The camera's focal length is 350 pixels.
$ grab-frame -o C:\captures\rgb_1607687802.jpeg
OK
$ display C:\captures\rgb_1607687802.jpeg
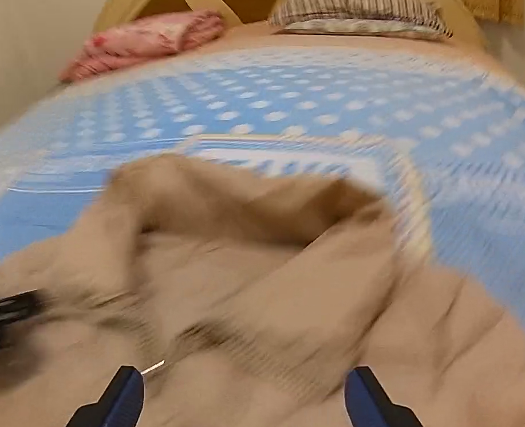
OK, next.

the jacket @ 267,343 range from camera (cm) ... 18.3
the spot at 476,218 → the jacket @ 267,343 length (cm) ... 23.7
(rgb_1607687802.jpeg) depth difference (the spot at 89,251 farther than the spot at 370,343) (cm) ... 6.4
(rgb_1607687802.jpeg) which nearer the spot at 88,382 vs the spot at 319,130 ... spot at 88,382
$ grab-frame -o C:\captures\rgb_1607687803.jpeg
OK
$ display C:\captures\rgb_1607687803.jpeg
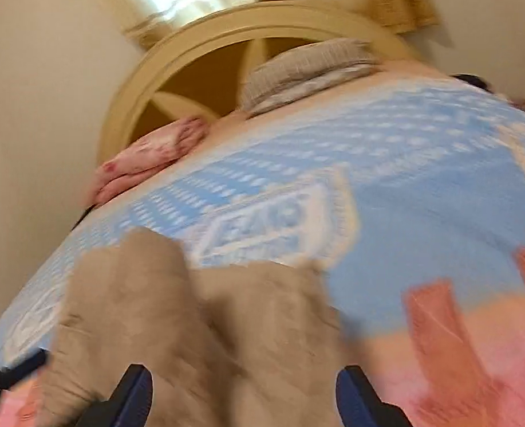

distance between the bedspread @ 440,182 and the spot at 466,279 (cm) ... 19.1
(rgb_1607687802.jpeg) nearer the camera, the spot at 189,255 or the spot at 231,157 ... spot at 189,255
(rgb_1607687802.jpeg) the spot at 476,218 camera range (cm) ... 29.0
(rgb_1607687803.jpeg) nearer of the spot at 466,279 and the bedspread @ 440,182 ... spot at 466,279
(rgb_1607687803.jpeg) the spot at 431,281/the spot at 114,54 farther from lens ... spot at 114,54
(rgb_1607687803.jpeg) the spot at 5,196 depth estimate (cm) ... 185.5
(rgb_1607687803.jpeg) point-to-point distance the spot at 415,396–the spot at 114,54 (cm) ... 205.8
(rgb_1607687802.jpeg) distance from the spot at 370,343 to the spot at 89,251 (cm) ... 21.1
